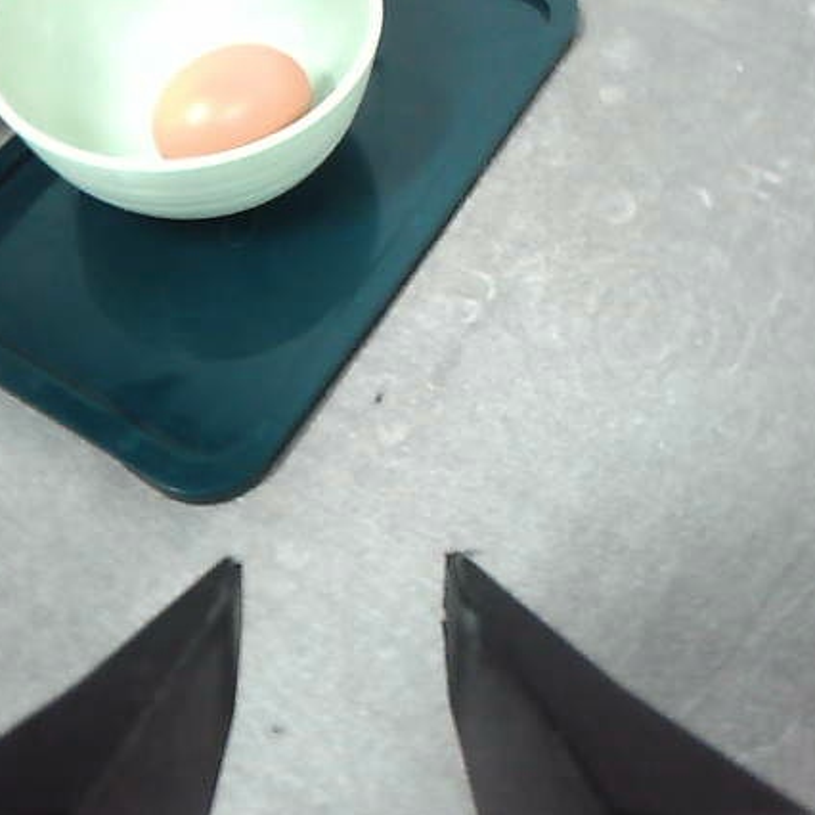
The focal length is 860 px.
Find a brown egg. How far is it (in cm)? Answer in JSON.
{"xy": [240, 92], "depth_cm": 29.0}
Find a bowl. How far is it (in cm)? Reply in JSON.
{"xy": [113, 4], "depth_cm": 32.6}
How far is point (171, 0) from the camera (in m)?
0.333
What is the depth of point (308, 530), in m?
0.266
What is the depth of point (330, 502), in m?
0.270
